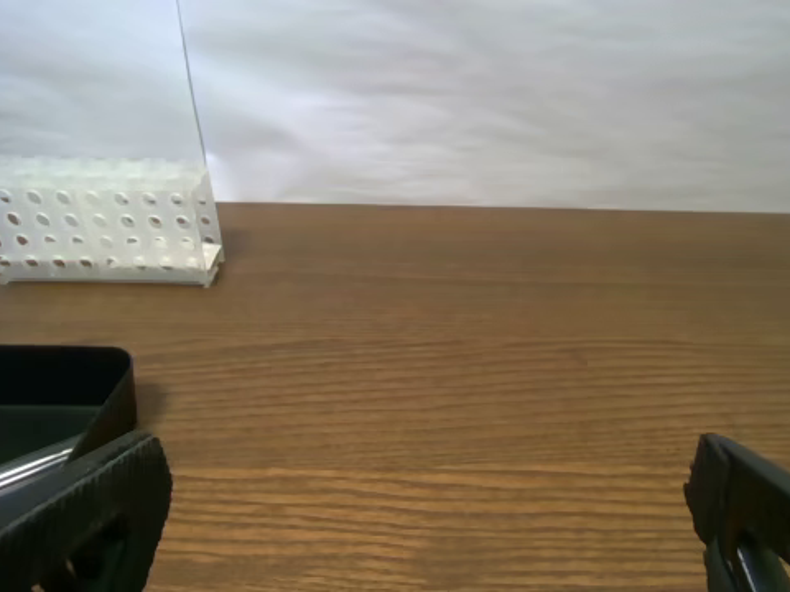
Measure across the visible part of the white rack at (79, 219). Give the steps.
Real size ≈ 10.1 cm
Edge pixels: (89, 280), (91, 160)
Size in the image = √((91 - 89)² + (280 - 160)²) = 120 px
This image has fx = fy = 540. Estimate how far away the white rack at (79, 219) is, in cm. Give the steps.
Depth = focal length × real size / size in the image = 540 × 10.1 / 120 = 45.5 cm
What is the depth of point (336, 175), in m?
0.615
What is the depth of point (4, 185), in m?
0.419
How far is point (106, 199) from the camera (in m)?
0.425
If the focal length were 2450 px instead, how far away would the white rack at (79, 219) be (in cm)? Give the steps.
Depth = focal length × real size / size in the image = 2450 × 10.1 / 120 = 206.2 cm
